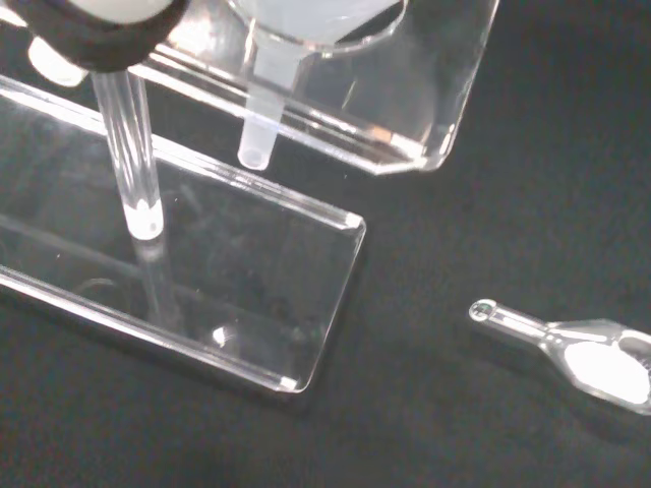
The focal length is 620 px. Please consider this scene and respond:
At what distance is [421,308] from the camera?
310mm

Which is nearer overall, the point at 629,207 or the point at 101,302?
the point at 101,302

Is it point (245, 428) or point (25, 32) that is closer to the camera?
point (245, 428)

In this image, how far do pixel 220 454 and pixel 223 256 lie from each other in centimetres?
9.1

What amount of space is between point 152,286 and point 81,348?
40 millimetres

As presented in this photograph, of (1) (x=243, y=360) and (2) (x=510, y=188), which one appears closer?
(1) (x=243, y=360)

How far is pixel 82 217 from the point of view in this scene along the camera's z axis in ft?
0.973

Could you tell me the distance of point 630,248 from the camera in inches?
13.74

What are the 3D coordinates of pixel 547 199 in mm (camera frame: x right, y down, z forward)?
(124, -26, 353)

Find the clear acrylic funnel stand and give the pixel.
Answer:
[203, 264]

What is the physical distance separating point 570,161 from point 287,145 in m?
0.167

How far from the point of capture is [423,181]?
0.343 meters

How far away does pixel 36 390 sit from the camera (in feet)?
0.859

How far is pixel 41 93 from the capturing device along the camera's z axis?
12.63 inches

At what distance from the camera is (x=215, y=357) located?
28.1 cm

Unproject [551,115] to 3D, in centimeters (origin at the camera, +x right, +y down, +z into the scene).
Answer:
(13.6, -7.9, 38.0)

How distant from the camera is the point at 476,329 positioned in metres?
0.311

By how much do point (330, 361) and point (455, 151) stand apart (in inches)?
5.71
